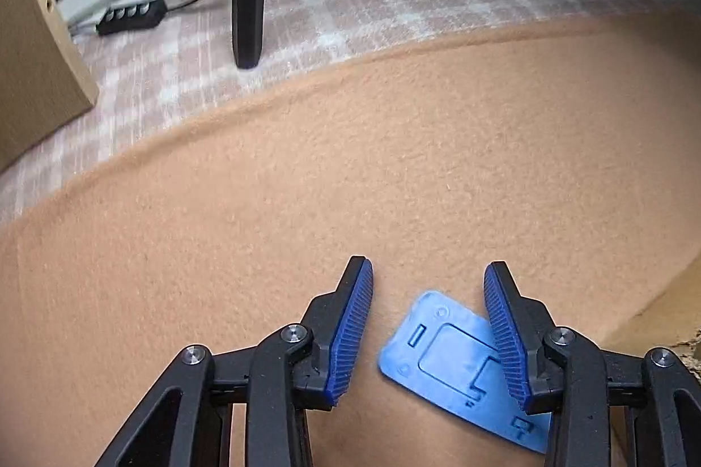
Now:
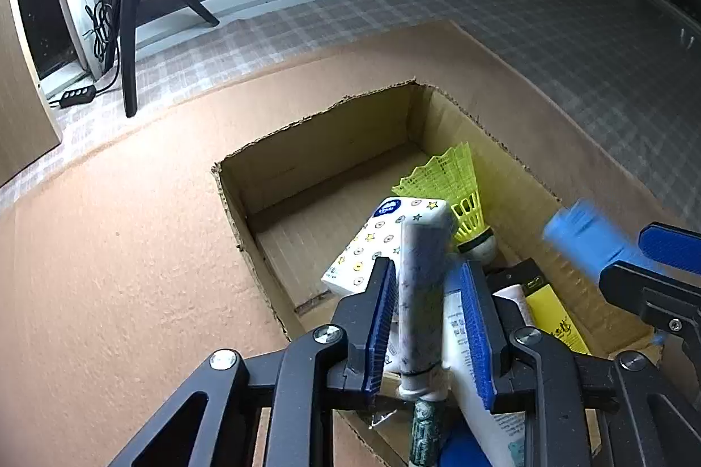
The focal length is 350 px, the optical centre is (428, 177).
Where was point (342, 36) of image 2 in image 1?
[604, 0]
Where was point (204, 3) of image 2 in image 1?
out of view
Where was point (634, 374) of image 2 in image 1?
on the gripper
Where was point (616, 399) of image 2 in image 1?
on the gripper
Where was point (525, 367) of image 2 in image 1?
on the gripper
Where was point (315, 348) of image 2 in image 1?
on the gripper
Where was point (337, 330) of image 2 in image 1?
on the gripper
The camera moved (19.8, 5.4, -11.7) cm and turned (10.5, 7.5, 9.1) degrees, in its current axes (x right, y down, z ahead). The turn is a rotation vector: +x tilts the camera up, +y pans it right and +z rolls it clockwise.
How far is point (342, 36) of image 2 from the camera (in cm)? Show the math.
In image 1: (604, 0)
Lens distortion: too large to triangulate
Estimated depth ≈ 39.8 cm
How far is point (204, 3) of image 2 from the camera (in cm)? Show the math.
In image 1: out of view, so can't triangulate
Estimated depth ≈ 38.3 cm
